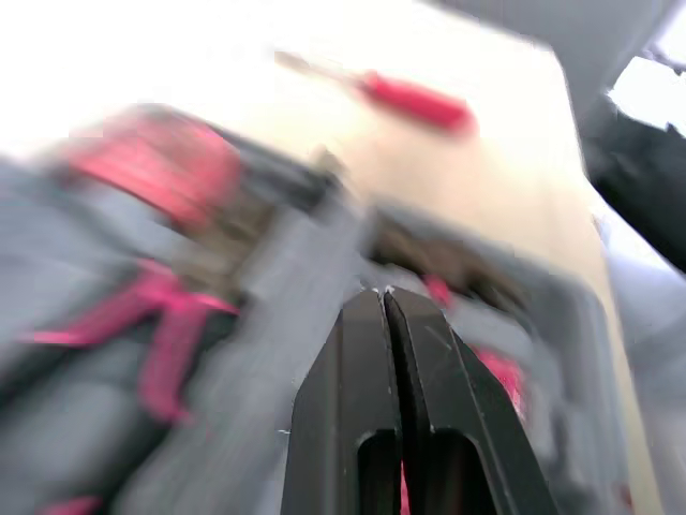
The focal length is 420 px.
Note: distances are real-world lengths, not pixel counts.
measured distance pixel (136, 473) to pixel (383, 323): 83 millimetres.
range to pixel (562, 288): 191 millimetres.
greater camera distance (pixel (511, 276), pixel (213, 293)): Pixel (511, 276).
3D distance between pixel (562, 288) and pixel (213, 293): 151 millimetres.
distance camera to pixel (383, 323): 75 millimetres.
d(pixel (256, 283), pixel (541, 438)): 116 millimetres.
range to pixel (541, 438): 148 millimetres.
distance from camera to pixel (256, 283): 157 millimetres.
